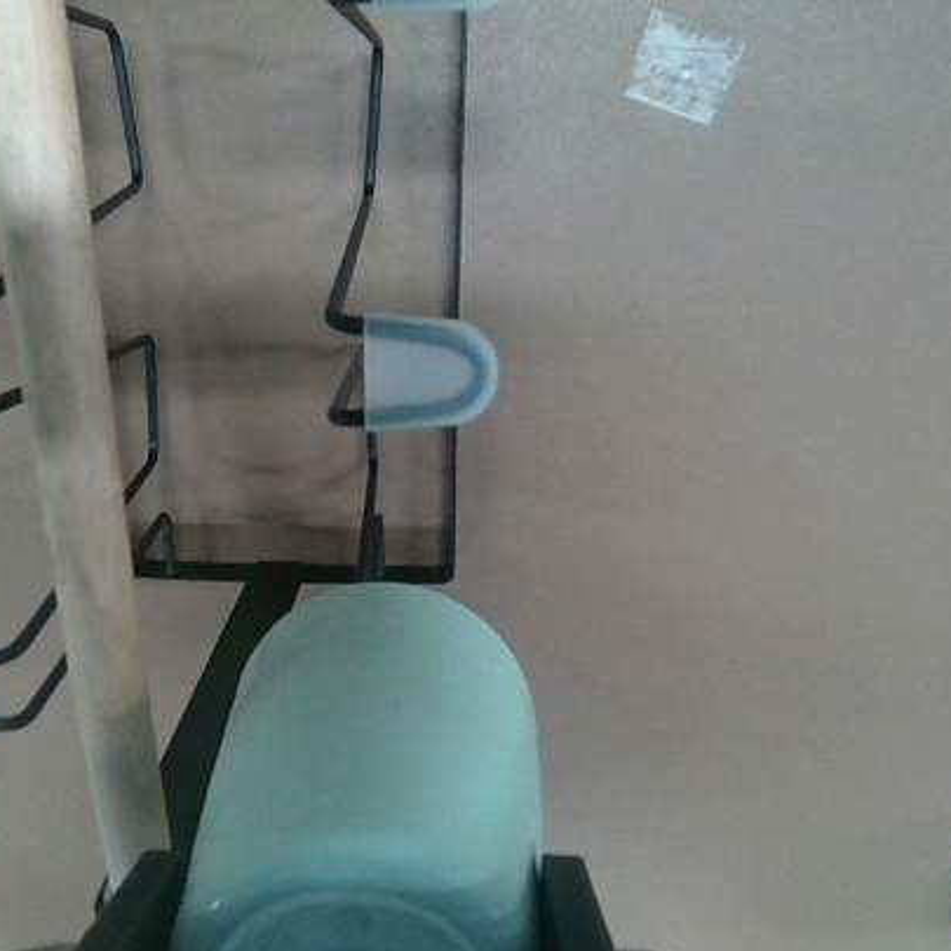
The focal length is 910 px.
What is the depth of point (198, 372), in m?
0.316
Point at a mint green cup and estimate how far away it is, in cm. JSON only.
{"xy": [365, 823], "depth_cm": 13.0}
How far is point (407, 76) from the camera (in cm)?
27.5
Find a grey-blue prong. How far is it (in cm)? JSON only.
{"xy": [430, 372], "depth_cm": 16.3}
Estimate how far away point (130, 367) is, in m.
0.315
